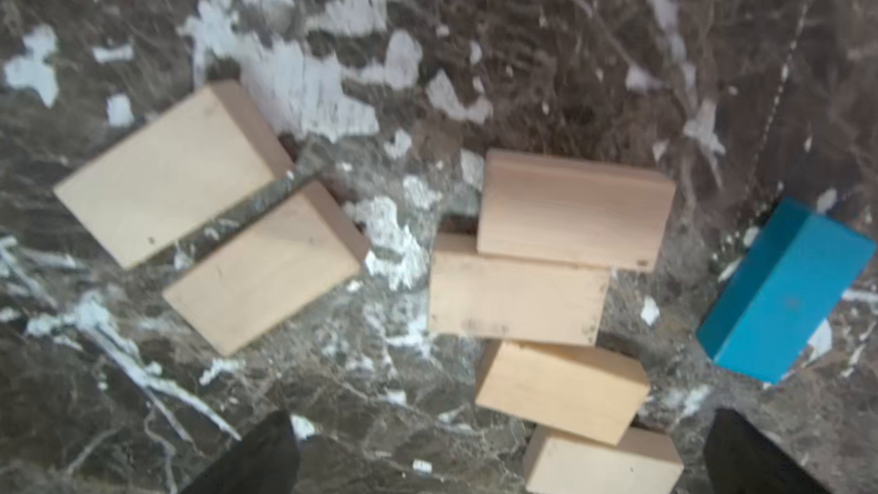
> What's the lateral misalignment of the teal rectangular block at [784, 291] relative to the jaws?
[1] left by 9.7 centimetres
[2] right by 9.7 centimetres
2
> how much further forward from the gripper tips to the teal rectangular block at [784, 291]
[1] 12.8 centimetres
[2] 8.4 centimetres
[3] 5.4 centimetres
3
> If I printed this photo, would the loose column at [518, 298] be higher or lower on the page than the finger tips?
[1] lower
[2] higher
2
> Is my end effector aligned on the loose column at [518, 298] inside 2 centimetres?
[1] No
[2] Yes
2
